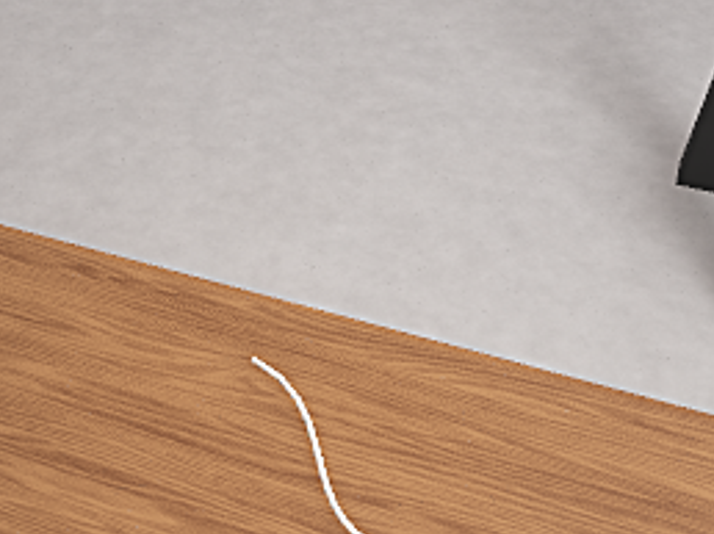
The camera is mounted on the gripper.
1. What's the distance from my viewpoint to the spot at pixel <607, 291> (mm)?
1827
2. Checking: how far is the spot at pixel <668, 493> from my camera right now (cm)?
47.3
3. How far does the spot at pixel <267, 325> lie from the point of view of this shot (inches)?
21.7
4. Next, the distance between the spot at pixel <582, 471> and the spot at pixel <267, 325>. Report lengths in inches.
8.3
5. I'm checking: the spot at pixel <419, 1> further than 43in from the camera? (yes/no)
Yes.
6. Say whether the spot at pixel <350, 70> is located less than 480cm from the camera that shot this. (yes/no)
Yes.
